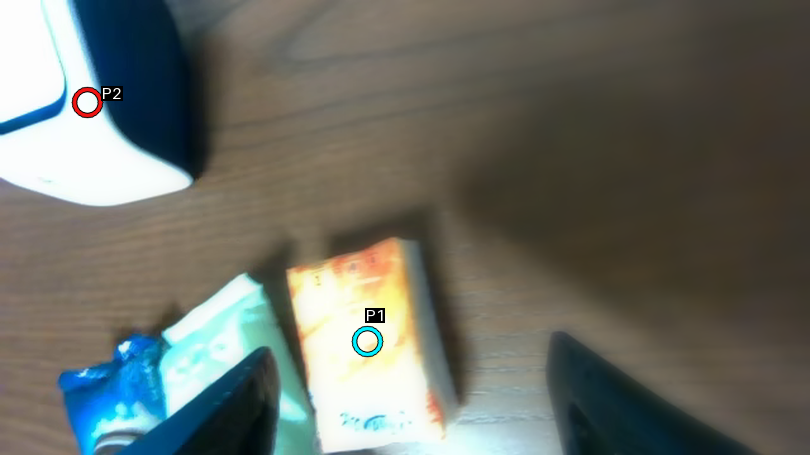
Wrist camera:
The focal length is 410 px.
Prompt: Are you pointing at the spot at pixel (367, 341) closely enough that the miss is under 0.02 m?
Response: no

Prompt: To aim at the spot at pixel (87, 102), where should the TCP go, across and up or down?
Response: Shift it 0.133 m left and 0.047 m up.

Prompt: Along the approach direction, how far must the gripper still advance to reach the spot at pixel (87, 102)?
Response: Approximately 0.105 m.

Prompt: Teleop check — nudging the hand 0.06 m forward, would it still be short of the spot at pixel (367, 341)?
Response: no

